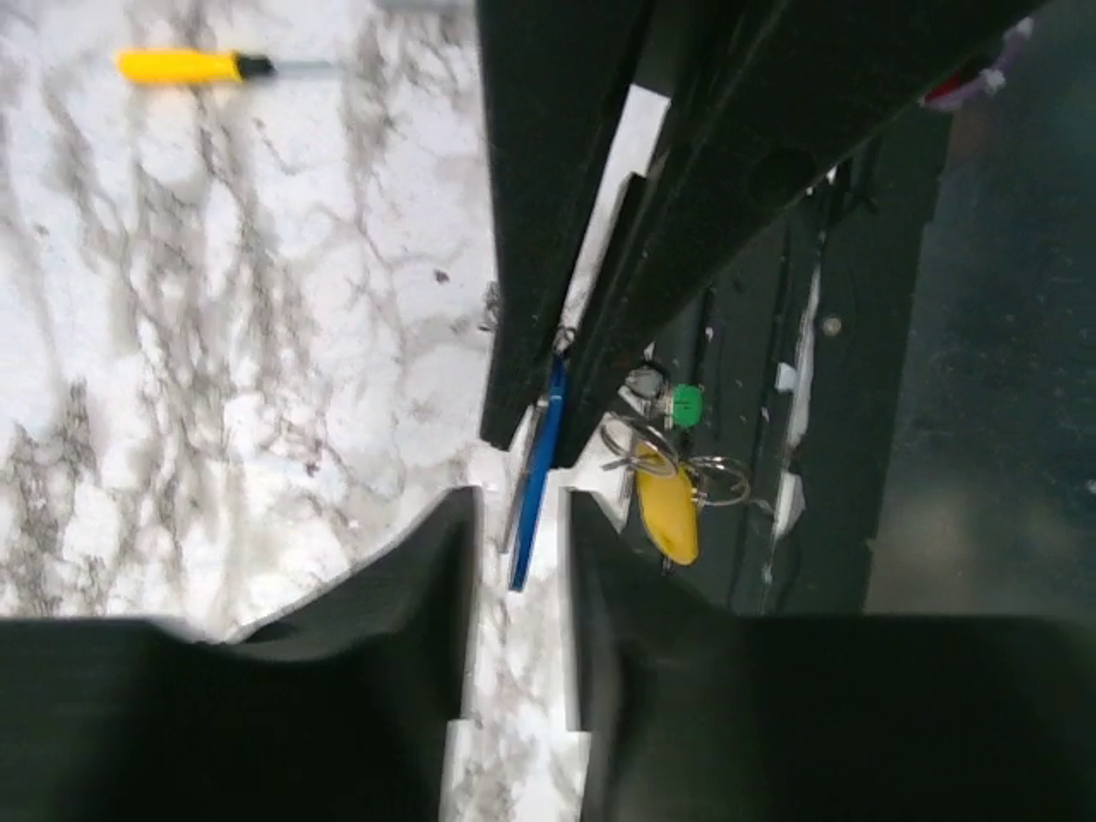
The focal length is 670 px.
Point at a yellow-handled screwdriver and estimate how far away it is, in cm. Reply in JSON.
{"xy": [149, 67], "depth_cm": 42.1}
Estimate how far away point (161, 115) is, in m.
0.437
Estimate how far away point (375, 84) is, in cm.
42.6
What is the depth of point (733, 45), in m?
0.073
